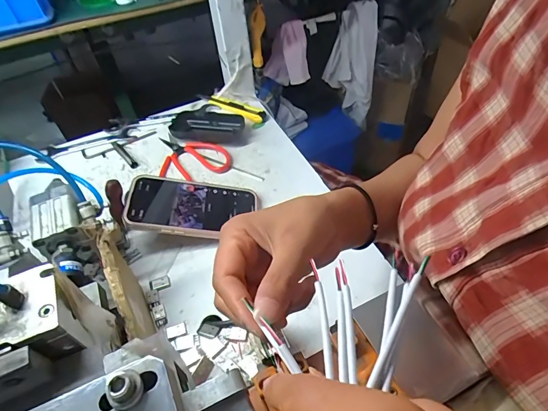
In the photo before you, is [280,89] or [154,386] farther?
[280,89]

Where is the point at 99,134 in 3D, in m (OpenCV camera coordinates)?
(-0.273, -0.111, 0.571)

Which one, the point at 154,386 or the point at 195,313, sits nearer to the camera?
the point at 154,386

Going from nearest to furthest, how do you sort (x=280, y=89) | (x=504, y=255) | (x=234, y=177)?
(x=504, y=255), (x=234, y=177), (x=280, y=89)

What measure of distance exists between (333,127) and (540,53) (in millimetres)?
963

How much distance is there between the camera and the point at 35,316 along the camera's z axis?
7.24 inches

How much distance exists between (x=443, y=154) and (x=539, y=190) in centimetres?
8.9

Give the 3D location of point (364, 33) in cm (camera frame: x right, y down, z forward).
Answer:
(23.1, -43.7, 92.6)

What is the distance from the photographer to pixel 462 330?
211mm

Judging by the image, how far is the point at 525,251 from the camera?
0.182m

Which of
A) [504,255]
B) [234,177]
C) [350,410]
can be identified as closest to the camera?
[350,410]

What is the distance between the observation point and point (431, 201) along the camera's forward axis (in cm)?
25.5

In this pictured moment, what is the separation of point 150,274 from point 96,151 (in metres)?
0.253

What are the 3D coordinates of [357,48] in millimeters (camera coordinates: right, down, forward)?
(216, -405, 944)

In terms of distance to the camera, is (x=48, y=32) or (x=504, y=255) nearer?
(x=504, y=255)

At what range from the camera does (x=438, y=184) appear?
0.260 metres

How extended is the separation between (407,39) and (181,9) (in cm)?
80.6

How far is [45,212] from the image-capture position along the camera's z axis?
0.338 meters

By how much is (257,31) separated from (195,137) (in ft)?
1.301

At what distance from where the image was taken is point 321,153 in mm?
1124

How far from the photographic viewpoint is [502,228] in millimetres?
184

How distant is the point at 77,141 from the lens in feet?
1.846

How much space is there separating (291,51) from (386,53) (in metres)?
0.438
